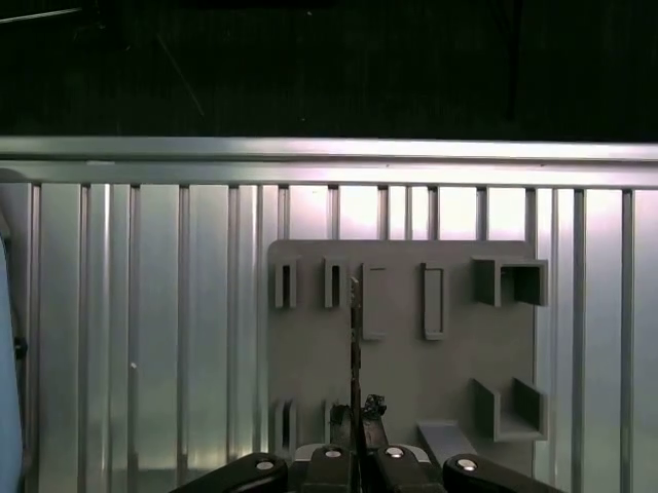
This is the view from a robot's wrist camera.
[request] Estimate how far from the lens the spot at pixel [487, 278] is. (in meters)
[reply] 0.292m
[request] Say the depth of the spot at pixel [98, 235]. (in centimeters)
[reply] 32.1cm
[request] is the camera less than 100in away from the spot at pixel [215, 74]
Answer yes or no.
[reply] yes
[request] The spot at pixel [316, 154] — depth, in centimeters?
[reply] 32.2cm
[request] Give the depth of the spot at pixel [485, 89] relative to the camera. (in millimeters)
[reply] 1129mm
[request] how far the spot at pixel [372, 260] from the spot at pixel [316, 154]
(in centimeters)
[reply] 9.5cm
